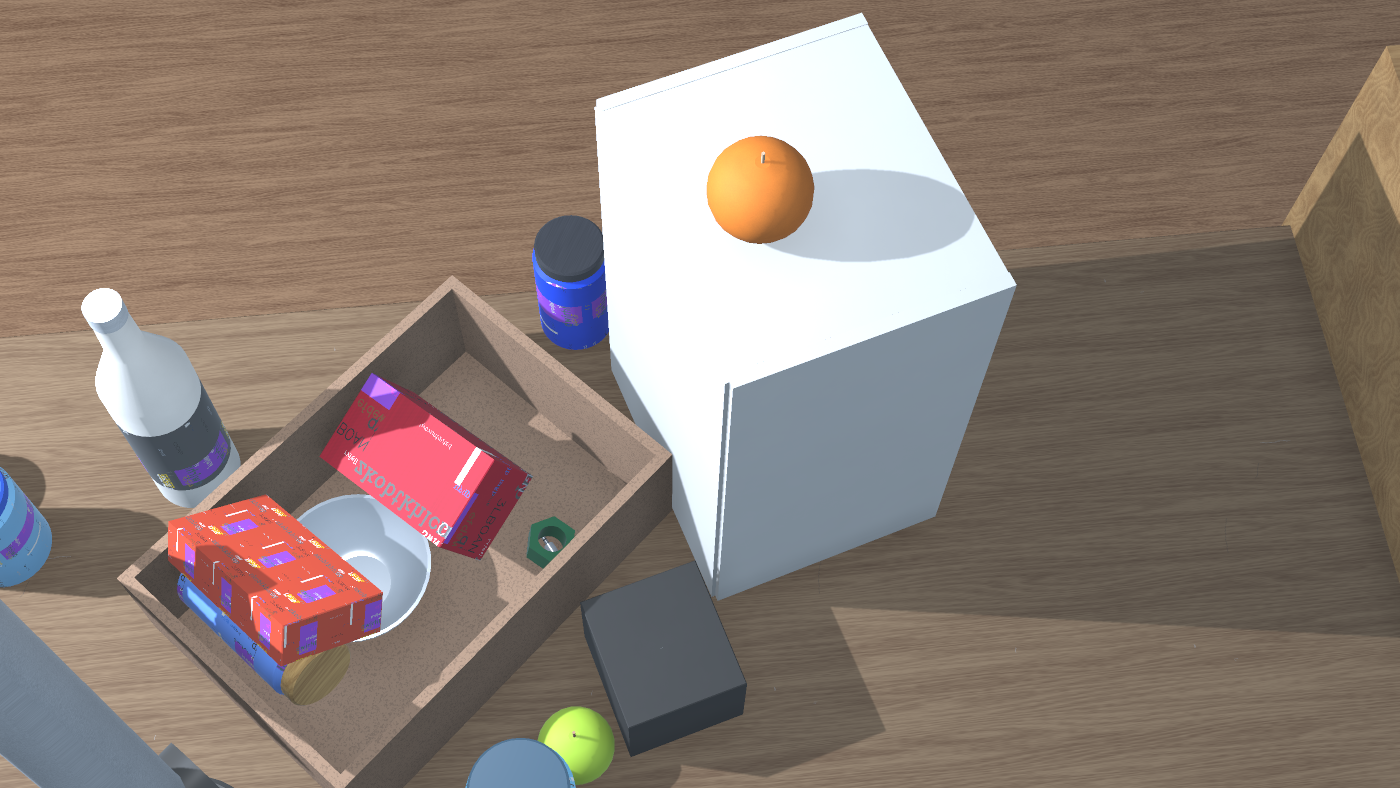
- How far from the surface at (767, 733) is the surface at (974, 167)?
a: 45 cm
b: 81 cm
c: 146 cm
d: 264 cm
- c
- What is the distance between the camera and the surface at (160, 479)?
a: 103 cm
b: 152 cm
- b
- What's the camera's distance to the box at (425, 467)?
a: 146 cm
b: 99 cm
- a
